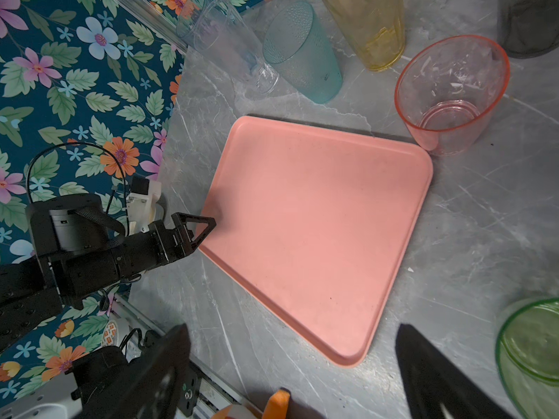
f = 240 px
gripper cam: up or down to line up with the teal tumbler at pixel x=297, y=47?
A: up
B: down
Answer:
A
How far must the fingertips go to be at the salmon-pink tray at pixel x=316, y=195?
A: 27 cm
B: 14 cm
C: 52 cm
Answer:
A
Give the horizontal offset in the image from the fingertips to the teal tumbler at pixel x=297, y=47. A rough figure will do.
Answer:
1 cm right
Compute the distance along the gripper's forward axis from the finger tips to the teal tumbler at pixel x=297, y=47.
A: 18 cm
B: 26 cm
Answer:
B
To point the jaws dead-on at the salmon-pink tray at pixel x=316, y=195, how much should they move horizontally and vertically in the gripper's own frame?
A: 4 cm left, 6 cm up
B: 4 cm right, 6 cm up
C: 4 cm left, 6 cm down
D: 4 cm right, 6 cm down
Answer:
D
